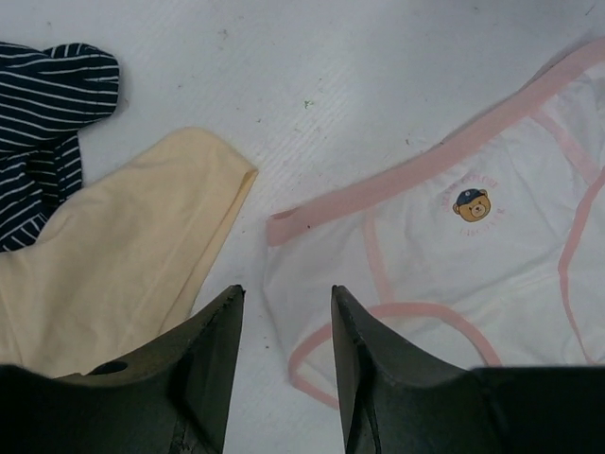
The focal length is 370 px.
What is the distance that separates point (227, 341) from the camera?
0.11 m

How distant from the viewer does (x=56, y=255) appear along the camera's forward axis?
20.8 centimetres

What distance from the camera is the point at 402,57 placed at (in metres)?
0.24

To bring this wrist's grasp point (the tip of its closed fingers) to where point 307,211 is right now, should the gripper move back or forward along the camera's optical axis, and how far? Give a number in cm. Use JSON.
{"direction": "forward", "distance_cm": 9.0}

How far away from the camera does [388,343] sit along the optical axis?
8.7 centimetres

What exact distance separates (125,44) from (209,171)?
0.09 meters

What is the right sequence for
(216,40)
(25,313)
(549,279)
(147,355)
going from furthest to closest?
(549,279), (216,40), (25,313), (147,355)

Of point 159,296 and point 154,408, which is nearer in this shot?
point 154,408

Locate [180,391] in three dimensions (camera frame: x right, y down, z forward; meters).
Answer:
(-0.024, 0.030, 0.068)

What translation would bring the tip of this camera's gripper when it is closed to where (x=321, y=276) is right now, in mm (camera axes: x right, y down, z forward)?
(17, 6, 92)

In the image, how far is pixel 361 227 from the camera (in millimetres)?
242

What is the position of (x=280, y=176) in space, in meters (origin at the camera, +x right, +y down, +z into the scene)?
(-0.018, -0.034, 0.236)

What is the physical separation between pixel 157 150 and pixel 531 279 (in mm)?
261

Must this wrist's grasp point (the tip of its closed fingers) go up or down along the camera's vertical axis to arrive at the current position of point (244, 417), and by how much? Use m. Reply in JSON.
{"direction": "down", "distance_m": 0.098}

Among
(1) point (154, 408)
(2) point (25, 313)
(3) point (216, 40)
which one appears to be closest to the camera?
(1) point (154, 408)

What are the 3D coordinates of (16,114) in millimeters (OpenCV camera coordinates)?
(-163, -64, 203)

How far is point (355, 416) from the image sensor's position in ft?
0.27

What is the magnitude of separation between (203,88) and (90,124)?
7.2 centimetres

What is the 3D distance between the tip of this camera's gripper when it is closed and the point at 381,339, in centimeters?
6.3

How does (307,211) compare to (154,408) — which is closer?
(154,408)

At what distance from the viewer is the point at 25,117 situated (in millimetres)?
205

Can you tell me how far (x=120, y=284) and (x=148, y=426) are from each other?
179mm

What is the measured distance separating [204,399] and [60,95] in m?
0.21

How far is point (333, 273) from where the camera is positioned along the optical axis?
0.24m

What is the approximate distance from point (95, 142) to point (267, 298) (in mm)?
145

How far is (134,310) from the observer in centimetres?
21.3
